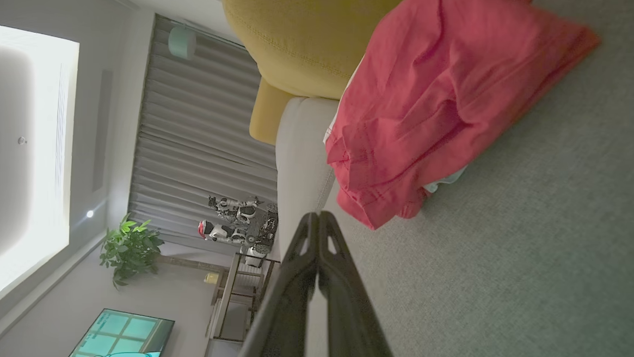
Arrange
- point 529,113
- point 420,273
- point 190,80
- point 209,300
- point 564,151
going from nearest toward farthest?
point 564,151 → point 529,113 → point 420,273 → point 209,300 → point 190,80

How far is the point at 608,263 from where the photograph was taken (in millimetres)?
102

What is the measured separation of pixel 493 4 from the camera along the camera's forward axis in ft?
0.477

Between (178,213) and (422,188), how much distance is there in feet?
14.353

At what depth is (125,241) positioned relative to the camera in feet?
10.318

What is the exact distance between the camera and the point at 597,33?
0.425ft

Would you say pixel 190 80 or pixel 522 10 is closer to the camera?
pixel 522 10

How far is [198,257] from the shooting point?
383.5cm

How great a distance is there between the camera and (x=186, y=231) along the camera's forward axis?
406.0 centimetres

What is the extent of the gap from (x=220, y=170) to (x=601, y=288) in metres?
4.091

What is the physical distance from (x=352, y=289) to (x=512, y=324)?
0.387 feet

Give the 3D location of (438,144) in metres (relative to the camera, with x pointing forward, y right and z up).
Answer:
(0.166, 0.075, 0.020)

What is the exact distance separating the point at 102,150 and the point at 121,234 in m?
1.061

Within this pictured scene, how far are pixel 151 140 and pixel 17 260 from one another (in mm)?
1922

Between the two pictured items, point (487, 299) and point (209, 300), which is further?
point (209, 300)

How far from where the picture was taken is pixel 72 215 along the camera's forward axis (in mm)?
3054

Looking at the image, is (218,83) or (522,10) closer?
(522,10)

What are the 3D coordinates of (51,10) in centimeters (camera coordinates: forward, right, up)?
(228.0, -229.4, 146.3)

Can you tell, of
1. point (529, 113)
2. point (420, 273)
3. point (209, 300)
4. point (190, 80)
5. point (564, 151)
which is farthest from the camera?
point (190, 80)

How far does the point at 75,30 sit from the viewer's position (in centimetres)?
256.2

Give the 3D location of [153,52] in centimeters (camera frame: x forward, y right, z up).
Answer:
(337.6, -201.5, 155.7)

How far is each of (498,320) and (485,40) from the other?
0.500 ft

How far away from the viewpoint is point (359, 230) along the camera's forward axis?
0.293 metres
